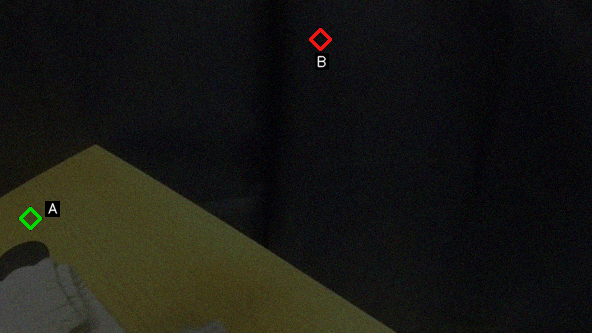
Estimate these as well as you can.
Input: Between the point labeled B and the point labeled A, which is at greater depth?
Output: the point labeled B
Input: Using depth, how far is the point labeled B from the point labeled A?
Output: around 37.2 cm
